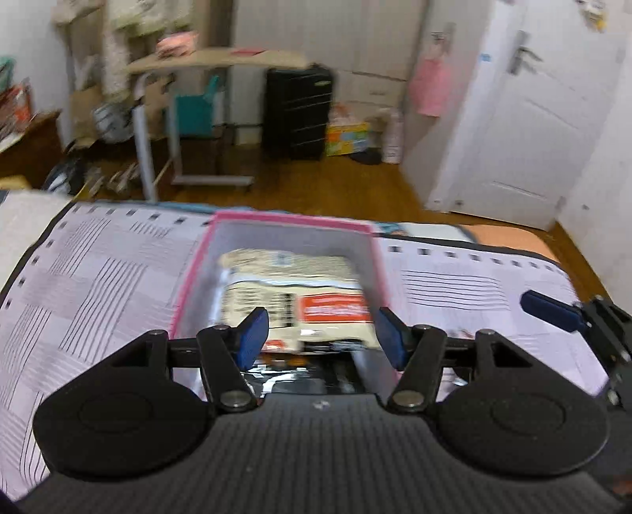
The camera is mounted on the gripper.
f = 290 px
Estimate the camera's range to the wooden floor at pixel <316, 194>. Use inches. Looks like 53.3 inches.
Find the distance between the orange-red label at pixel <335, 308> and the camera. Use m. 0.281 meters from the camera.
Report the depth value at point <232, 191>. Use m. I'd say 1.268 meters.
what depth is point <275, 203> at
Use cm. Around 125.8 centimeters.
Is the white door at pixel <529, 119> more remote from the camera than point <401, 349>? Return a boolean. true
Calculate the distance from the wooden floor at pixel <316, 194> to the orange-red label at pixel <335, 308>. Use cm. It comes to 111.4 centimeters.
